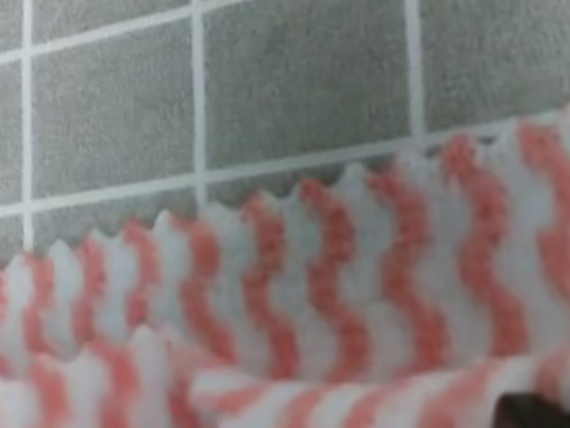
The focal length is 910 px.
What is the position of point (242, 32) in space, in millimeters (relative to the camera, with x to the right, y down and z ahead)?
(-9, -39, 199)

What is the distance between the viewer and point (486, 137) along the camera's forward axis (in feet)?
0.57

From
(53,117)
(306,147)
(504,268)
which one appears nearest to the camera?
(504,268)

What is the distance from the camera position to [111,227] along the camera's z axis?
205 millimetres

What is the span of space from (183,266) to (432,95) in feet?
0.20

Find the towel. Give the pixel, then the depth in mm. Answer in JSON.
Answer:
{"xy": [311, 335], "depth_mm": 179}

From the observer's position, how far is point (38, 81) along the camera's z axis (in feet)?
0.72

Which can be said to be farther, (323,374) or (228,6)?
(228,6)

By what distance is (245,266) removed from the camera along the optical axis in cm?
18.7

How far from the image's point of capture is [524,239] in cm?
16.7

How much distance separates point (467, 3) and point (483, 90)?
1.8 cm

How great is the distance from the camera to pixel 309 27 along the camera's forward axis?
19.3 centimetres

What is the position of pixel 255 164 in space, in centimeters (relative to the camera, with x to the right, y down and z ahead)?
(-0.6, -1.0, 19.2)

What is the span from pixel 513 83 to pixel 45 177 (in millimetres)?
108

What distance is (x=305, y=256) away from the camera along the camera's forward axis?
18.3cm

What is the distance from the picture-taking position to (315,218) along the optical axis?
0.601ft

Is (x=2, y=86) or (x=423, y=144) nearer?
(x=423, y=144)

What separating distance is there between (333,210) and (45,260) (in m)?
0.07
